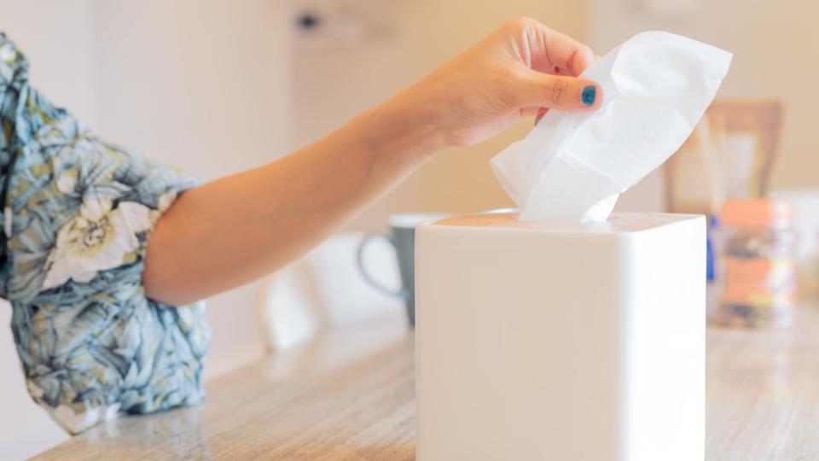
Q1. Need the glass jar's length. In feet, please.
A1. 0.4 ft

Q2. From the camera, how far is the gray mug? In feet, please.
A2. 4.5 ft

Q3. Compute the depth of the jar lid in camera coordinates. In feet, please.
A3. 4.6 ft

Q4. Camera-to-glass jar range? In feet, please.
A4. 4.6 ft

